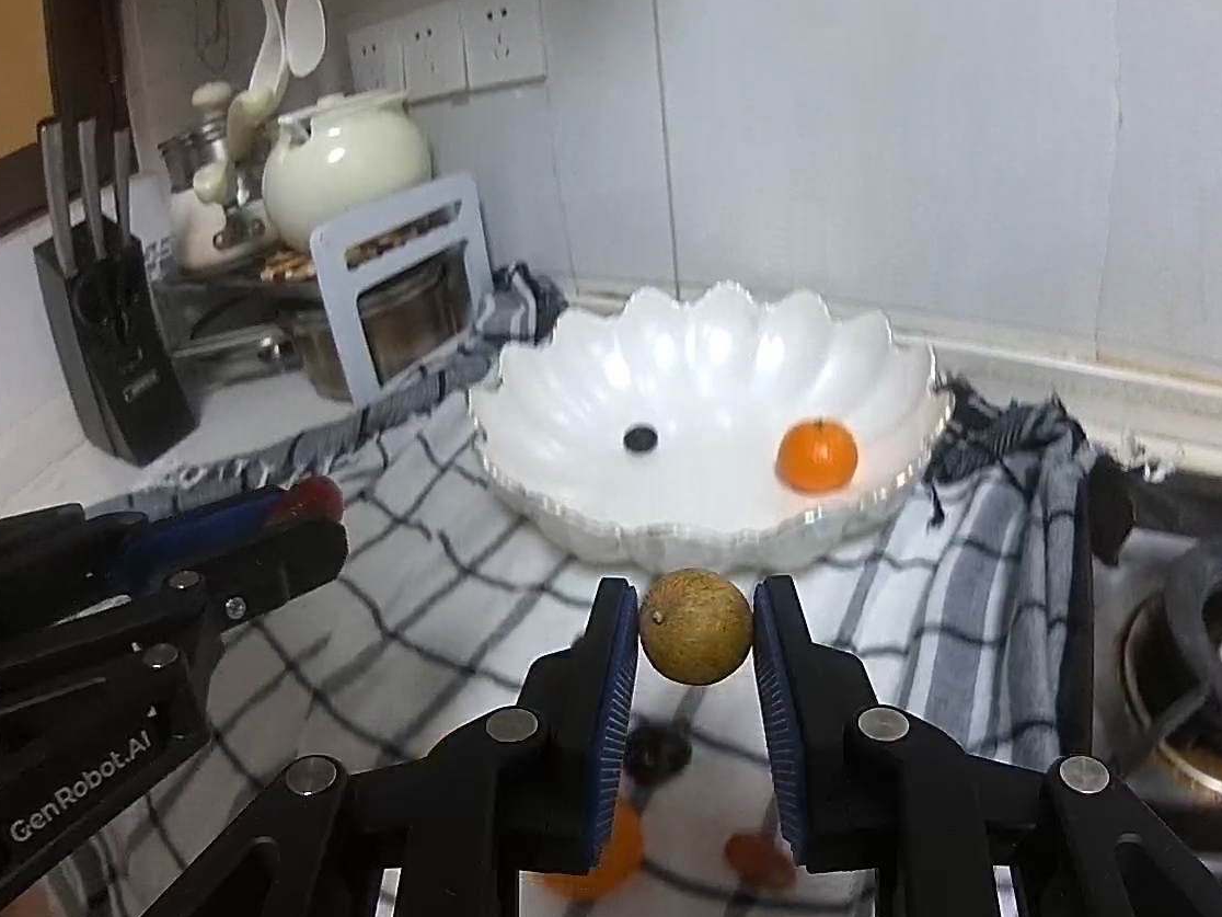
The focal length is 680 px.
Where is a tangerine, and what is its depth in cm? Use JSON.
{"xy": [818, 454], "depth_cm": 37.3}
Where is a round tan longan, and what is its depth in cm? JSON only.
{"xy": [695, 626], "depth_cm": 11.1}
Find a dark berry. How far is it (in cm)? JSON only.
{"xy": [659, 752], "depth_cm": 23.5}
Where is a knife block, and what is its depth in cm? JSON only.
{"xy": [119, 341], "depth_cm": 43.7}
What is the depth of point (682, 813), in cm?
22.9
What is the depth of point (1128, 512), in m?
0.284
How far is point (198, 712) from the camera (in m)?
0.079
